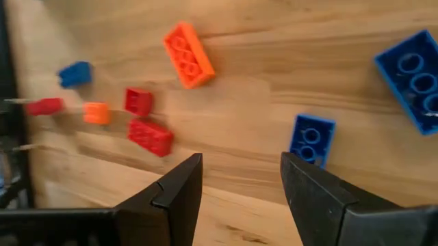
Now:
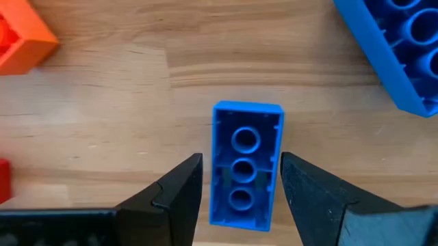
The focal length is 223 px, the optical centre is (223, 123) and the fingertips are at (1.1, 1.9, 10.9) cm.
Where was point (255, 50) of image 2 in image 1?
[324, 86]
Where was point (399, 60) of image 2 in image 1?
[405, 101]
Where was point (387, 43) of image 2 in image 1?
[398, 90]
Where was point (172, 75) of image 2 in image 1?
[272, 96]
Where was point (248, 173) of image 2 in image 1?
[309, 155]
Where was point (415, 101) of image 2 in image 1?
[417, 125]
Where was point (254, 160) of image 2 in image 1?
[314, 149]
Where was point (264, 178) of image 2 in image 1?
[318, 159]
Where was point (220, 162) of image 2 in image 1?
[294, 147]
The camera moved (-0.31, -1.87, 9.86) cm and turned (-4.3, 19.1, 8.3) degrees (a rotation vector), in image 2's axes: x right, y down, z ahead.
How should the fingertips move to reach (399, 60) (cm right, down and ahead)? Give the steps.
Match in image 1: (405, 101)
Lens distortion: small
With the camera's turn undone = (405, 101) rotated by (4.3, -19.1, -8.3) degrees = (301, 72)
Shift in x = 301 − 399 = -98 px
Pixels from centre = 301 − 223 = 78 px
Depth = (focal length × move right − pixels from centre × move ahead) / shift = (223 × (-0.31) − 78 × 9.86) / (-98) = (-69.13 − 769.08) / (-98) = -838.21 / (-98) = 8.6 cm
Right of the camera = (x − centre x) × depth / focal length = (399 − 223) × 8.6 / 223 = 6.8 cm
Down from the camera = (y − centre y) × depth / focal length = (60 − 123) × 8.6 / 223 = -2.4 cm
From the fingertips = (right, down, depth) − fingertips = (6.8, -2.4, 8.6) − (1.1, 1.9, 10.9) = (5.7, -4.3, -2.3) cm
If I closed now, would that point be between the fingertips? no
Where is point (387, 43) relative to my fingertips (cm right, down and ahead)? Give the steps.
Match in image 1: (398, 90)
Lens distortion: small
With the camera's turn undone = (398, 90) rotated by (4.3, -19.1, -8.3) degrees = (295, 63)
Shift in x = 295 − 387 = -92 px
Pixels from centre = 295 − 223 = 72 px
Depth = (focal length × move right − pixels from centre × move ahead) / shift = (223 × (-0.31) − 72 × 9.86) / (-92) = (-69.13 − 709.92) / (-92) = -779.05 / (-92) = 8.5 cm
Right of the camera = (x − centre x) × depth / focal length = (387 − 223) × 8.5 / 223 = 6.3 cm
Down from the camera = (y − centre y) × depth / focal length = (43 − 123) × 8.5 / 223 = -3.0 cm
From the fingertips = (right, down, depth) − fingertips = (6.3, -3.0, 8.5) − (1.1, 1.9, 10.9) = (5.2, -4.9, -2.4) cm
If I closed now, would that point be between the fingertips? no
